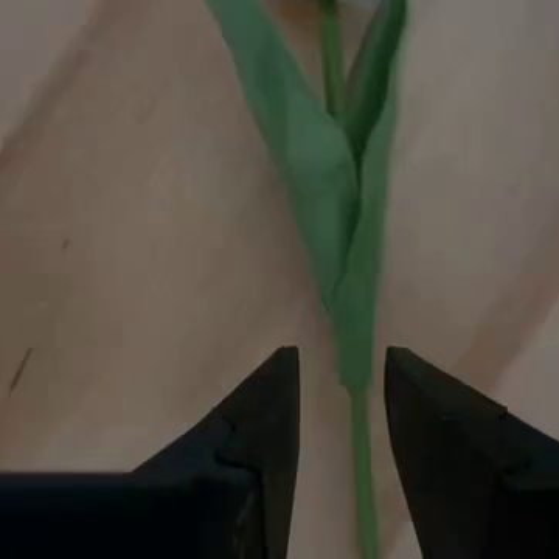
<question>Before approaching the stem at <354, 427>, how far must I move horizontally and vertically to be lined up (millimeters)? Count left and down as positive.</question>
<answer>[-4, 25]</answer>
<question>Forward distance along the tool axis, fingertips to the stem at <354, 427> (millimeters)?</question>
<answer>15</answer>
